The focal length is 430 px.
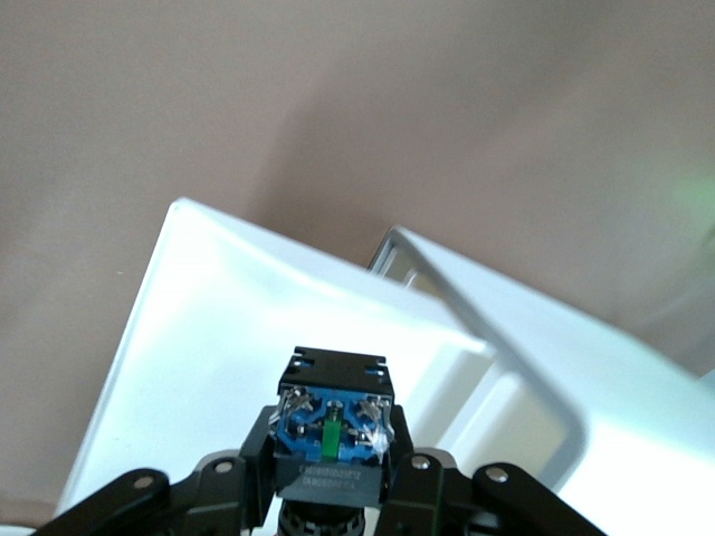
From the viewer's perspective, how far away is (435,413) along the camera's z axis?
0.995ft

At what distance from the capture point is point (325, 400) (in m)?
0.13

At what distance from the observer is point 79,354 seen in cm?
41.2

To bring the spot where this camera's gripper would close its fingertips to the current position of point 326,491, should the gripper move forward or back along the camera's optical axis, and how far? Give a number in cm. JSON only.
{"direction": "back", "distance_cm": 3.4}

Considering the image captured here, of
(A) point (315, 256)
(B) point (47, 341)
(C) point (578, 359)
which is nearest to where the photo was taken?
(A) point (315, 256)

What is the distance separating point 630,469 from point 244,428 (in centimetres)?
22.9

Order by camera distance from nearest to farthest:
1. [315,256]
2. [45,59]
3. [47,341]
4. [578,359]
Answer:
[315,256], [578,359], [45,59], [47,341]

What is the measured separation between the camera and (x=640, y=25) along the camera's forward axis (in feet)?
1.29

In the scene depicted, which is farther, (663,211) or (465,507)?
(663,211)

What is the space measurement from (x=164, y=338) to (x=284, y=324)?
0.07 meters

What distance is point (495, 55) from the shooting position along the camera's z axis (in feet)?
1.24

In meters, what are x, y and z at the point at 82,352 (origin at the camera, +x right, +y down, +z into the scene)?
(-0.268, 0.079, 0.412)

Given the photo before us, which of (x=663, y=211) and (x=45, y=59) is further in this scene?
(x=663, y=211)

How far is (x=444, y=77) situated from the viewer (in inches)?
14.86

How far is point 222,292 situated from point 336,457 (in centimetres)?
14.7

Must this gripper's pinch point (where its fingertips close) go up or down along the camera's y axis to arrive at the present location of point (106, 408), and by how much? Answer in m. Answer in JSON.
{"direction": "down", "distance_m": 0.025}

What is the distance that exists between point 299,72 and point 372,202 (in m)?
0.13

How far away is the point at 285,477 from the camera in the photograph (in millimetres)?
129

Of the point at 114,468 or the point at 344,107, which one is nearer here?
the point at 114,468

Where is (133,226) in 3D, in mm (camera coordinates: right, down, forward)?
(-198, -38, 376)

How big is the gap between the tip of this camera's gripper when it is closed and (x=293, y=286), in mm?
71

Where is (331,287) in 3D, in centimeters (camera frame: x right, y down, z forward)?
(-1.4, 0.9, 21.2)

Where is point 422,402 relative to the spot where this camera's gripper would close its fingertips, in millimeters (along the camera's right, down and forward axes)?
(57, 39, 157)

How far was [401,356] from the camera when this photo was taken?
307mm

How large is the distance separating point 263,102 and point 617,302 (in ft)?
1.53

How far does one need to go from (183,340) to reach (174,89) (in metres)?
0.21

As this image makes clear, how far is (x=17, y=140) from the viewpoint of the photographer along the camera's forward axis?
33.2 centimetres
